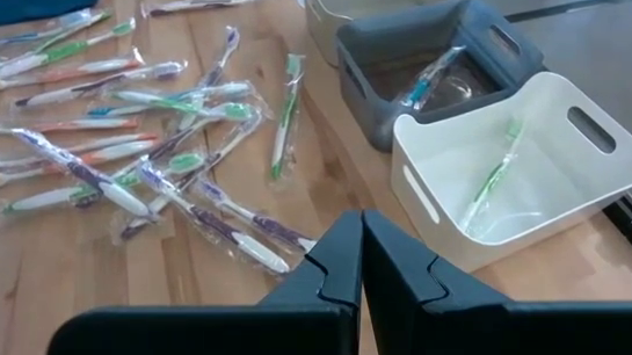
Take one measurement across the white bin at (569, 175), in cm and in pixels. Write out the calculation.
Actual span ~ 20.6 cm
Edge pixels: (405, 207), (609, 116)
Apparent span = sqrt((609 - 405)**2 + (207 - 116)**2) = 223 px
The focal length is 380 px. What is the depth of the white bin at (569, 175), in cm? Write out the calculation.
Distance from the camera = focal length * actual span / apparent span = 380 * 20.6 / 223 = 35.1 cm
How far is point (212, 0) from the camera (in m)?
0.581
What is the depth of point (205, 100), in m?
0.438
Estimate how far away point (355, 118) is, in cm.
44.2
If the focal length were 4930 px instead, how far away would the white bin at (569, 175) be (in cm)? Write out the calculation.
Distance from the camera = focal length * actual span / apparent span = 4930 * 20.6 / 223 = 455.4 cm
